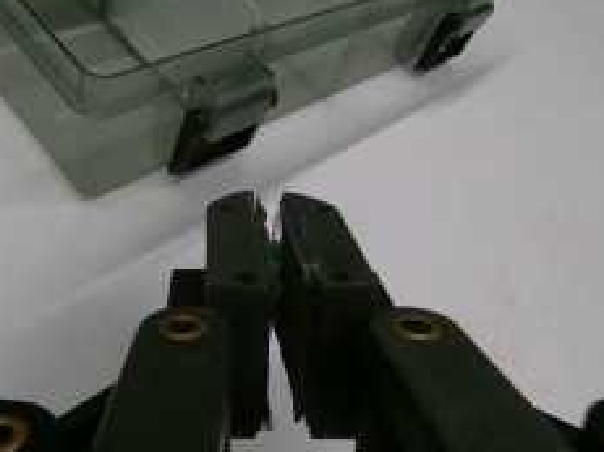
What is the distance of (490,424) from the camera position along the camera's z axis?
0.198ft

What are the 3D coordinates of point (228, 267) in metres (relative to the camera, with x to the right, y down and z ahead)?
(-0.011, 0.006, 0.084)

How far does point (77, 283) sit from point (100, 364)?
0.82 inches

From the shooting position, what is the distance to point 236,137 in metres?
0.162

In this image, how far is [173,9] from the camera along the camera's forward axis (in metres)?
0.159

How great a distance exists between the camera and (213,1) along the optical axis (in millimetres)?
148

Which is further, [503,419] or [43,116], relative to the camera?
[43,116]

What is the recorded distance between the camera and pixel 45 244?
13.0cm

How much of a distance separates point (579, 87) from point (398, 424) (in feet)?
0.811

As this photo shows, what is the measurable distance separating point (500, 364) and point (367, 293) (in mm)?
93

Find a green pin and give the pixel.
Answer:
(275, 246)

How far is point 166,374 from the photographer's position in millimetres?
64

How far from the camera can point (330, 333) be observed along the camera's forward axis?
0.268ft

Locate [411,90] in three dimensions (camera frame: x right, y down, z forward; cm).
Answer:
(4.1, -5.2, 22.4)

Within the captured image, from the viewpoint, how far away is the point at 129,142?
13.5cm

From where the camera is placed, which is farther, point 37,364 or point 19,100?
point 19,100

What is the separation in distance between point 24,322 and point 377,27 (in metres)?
0.136

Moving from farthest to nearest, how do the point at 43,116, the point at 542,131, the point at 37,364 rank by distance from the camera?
the point at 542,131, the point at 43,116, the point at 37,364
